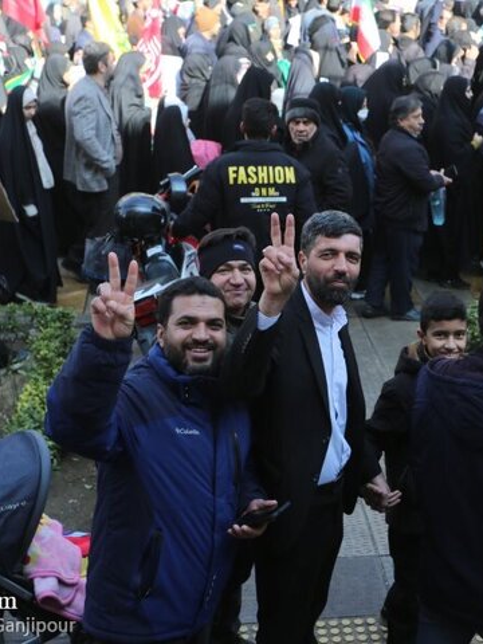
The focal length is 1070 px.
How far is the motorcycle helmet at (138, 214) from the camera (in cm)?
573.0
